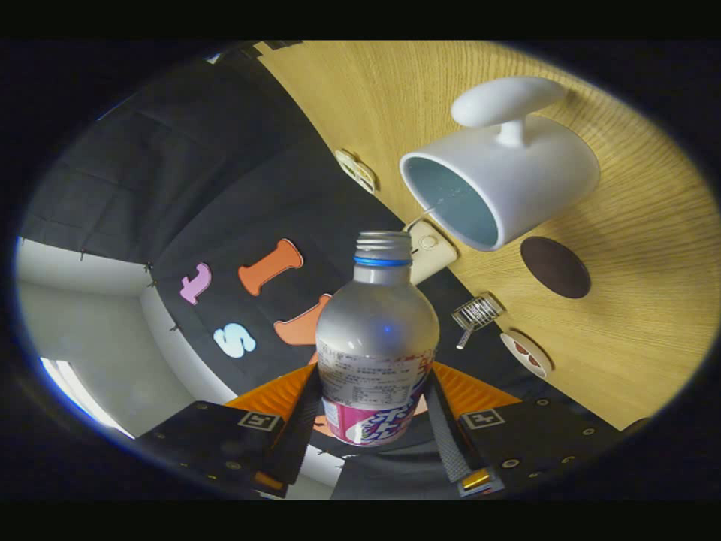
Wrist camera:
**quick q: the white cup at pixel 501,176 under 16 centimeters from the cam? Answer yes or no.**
yes

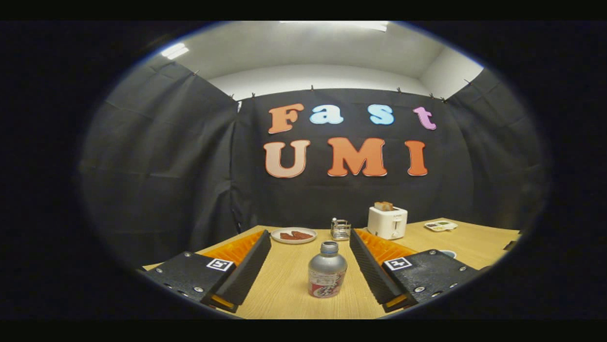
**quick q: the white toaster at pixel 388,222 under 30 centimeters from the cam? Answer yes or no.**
no

